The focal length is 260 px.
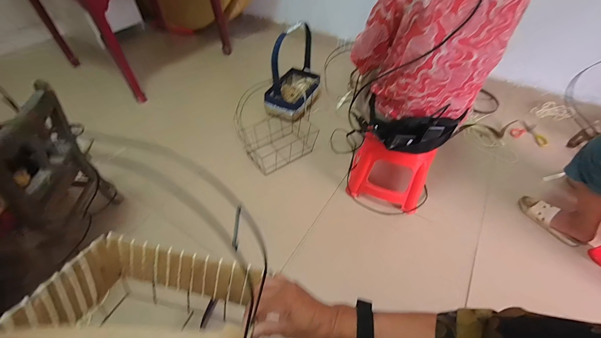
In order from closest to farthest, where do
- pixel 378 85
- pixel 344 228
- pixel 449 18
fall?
pixel 449 18, pixel 378 85, pixel 344 228

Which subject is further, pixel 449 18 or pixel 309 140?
pixel 309 140

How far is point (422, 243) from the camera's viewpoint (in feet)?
3.491

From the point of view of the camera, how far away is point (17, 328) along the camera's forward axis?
363 mm

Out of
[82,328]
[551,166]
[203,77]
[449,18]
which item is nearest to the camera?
[82,328]

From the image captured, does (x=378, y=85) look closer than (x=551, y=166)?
Yes

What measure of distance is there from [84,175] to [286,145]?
2.808 feet

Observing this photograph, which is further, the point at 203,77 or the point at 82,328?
the point at 203,77

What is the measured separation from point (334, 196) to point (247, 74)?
1650mm

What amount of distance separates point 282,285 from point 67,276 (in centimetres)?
36.6

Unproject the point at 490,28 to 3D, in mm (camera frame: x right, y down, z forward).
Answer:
(466, -345, 629)

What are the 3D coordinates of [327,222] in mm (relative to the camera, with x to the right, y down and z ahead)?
(111, 221, 1055)

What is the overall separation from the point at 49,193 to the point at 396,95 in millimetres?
1100

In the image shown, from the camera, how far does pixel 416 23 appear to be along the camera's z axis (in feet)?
2.122

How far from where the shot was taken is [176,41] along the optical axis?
2.163m

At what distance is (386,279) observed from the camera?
0.964m

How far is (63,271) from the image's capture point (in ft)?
1.368

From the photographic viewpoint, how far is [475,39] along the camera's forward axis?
640 millimetres

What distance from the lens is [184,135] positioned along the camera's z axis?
2.263 metres

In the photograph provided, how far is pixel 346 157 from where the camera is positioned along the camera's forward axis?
1.330 meters

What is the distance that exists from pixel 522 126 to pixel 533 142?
0.182m

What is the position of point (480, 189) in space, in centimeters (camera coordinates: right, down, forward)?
(86.2, 9.9, 122.5)

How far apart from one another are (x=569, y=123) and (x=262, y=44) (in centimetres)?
228.4
